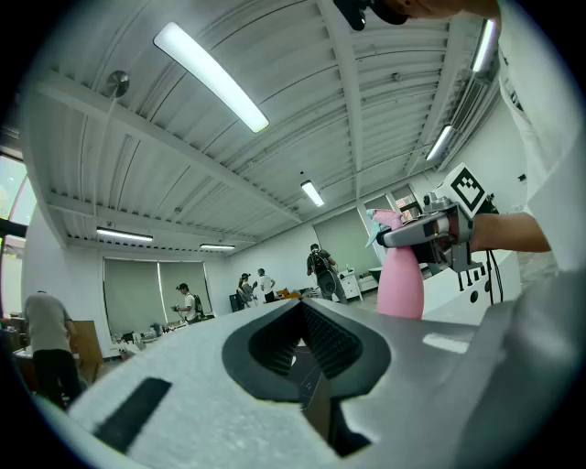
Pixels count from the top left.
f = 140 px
Can you tell how far the point at (176, 251) is from the camera?
Roughly 3.89 meters
Give the 3D distance separating the point at (291, 214) and the point at (208, 224).
Roughly 2.22 meters
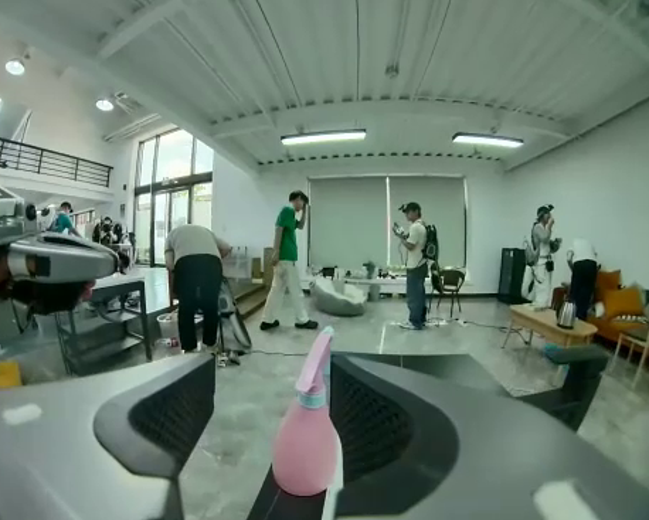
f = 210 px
Can you tell how far the point at (214, 167) is from the camera?
Roughly 4.81 meters
Give the 3D distance separating the point at (214, 167) and the point at (217, 139).
Roughly 2.26 meters
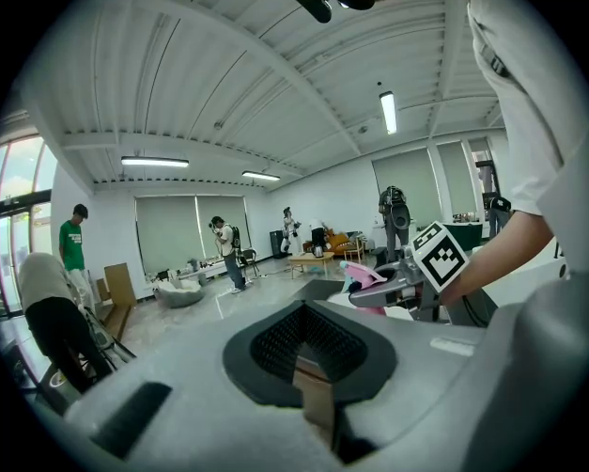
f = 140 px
Can you tell how far the point at (329, 109) is from the camera?
Roughly 1.71 meters
Give the 3D distance separating the point at (302, 156) and the point at (420, 293).
Roughly 4.04 meters
